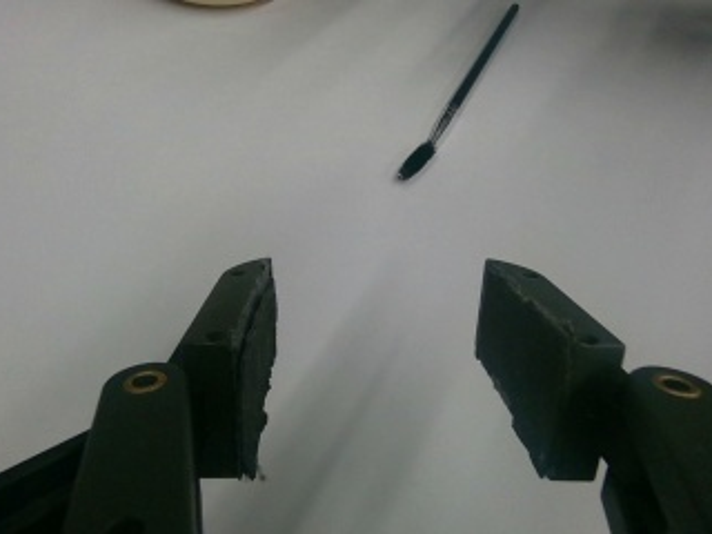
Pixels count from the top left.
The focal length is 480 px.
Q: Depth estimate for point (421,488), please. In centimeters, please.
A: ~14.9 cm
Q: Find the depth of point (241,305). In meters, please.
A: ~0.083 m
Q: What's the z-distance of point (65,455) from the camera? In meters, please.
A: ~0.062 m
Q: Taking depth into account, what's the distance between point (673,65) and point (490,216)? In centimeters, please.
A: ~18.4 cm
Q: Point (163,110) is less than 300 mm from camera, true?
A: yes
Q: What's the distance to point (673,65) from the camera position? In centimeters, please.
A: ~29.4 cm
